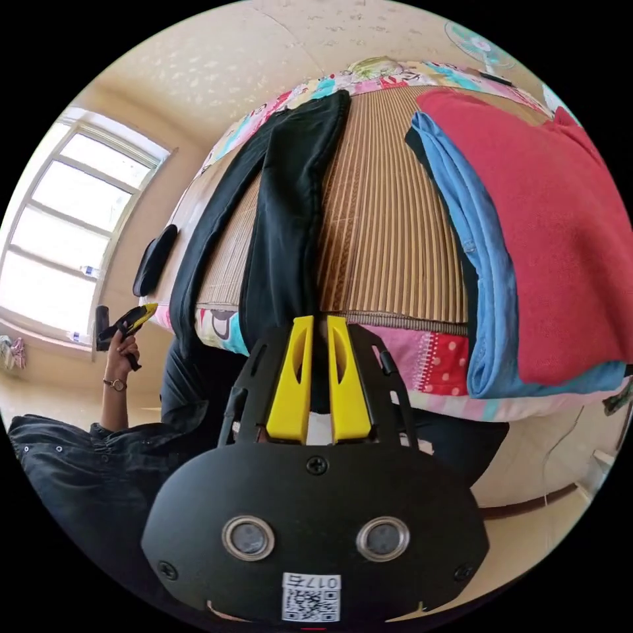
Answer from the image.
Measured from the camera, the spot at (x=196, y=297) is 15.2 in away.
Between the spot at (x=378, y=221) and the spot at (x=436, y=390), the one that comes first in depth is the spot at (x=436, y=390).
Measured from the camera, the spot at (x=431, y=359) is 6.6 in away.
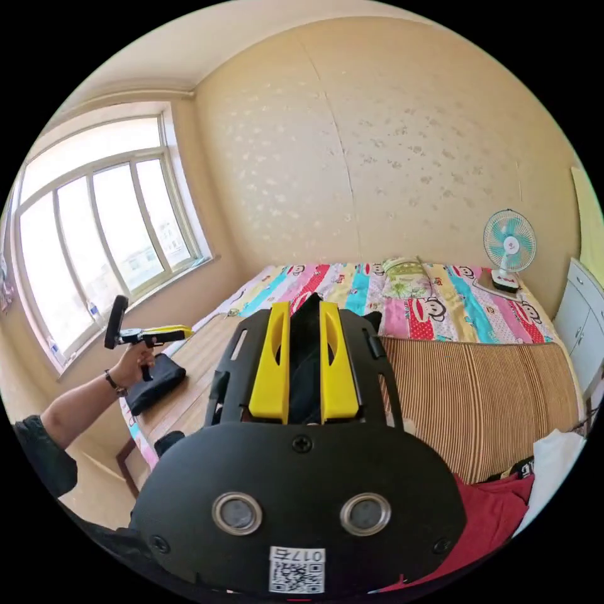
Measured from the camera, the spot at (x=236, y=260) is 76.9 in away.
Between the spot at (x=414, y=377) and the spot at (x=387, y=268), the one that comes first in depth is the spot at (x=414, y=377).
Measured from the camera, the spot at (x=331, y=216) is 50.6 in away.
